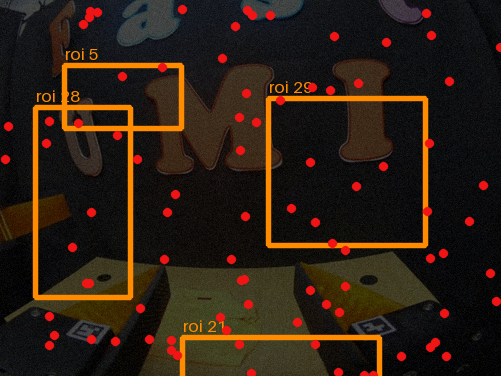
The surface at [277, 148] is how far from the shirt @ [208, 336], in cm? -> Around 52.9 centimetres.
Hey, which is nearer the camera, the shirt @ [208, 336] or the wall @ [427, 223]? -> It's the shirt.
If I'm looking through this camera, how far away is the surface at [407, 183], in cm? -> The depth is 61.5 centimetres.
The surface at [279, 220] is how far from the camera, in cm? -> Approximately 69.9 centimetres.
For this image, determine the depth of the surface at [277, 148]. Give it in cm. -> 61.8 centimetres.
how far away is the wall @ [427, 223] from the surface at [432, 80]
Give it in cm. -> Just about 48.5 centimetres.
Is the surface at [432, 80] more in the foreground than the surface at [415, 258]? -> yes
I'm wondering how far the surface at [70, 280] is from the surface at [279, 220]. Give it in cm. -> About 73.2 centimetres, straight-line.
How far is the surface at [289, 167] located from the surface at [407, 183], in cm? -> My estimate is 35.1 centimetres.
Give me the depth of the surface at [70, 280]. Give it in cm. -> I'd estimate 63.6 centimetres.
